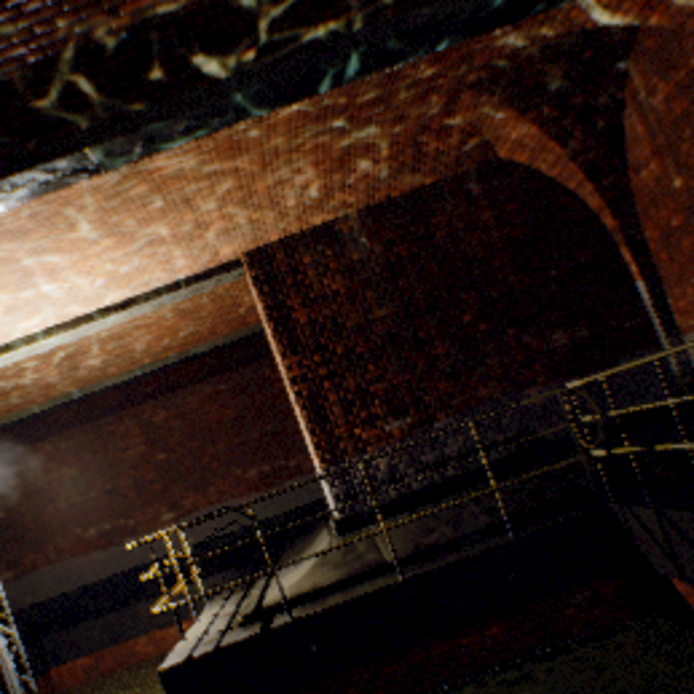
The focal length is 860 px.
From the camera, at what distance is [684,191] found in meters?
10.3

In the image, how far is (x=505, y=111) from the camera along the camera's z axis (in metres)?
10.5

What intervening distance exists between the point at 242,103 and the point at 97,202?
105 inches

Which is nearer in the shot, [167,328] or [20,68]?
[20,68]

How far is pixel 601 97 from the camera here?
10.8m

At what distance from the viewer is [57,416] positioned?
65.2 ft

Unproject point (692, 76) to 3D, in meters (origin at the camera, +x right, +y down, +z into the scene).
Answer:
(3.52, -2.72, 9.42)

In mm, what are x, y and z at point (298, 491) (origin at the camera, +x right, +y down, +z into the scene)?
(-1263, 3695, 20989)

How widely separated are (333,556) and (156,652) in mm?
9475

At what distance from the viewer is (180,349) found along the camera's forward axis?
16375 mm

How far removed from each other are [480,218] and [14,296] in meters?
6.11

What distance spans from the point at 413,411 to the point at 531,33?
4.76 meters

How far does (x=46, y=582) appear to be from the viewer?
20.4 meters

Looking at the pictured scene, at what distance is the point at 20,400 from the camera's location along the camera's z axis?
51.7 feet

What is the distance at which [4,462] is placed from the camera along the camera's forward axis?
20.8 meters

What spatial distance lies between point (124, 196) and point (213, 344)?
7.60 meters

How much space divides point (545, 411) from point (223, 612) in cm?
509

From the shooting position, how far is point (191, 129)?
705 cm

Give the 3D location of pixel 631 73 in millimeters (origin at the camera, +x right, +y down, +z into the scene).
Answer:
(3262, -3104, 10605)
